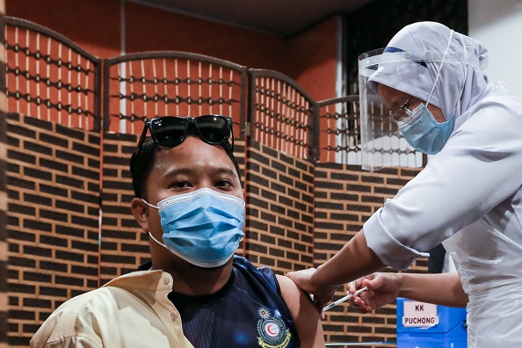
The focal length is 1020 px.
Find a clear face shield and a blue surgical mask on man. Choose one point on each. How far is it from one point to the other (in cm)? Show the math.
Clear face shield: pixel (383, 114), depth ≈ 179.3 cm
Blue surgical mask on man: pixel (201, 226), depth ≈ 151.3 cm
Difference across the image ≈ 35.6 cm
Depth difference = 179.3 - 151.3 = 28.0 cm
Total distance = √(difference across the image² + depth difference²) = √(35.6² + 28.0²) = 45.3 cm
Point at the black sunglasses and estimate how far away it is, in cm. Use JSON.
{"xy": [184, 126], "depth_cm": 153.3}
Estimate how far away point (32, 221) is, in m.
2.76
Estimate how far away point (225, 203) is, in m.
1.54
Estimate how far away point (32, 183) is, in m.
2.77
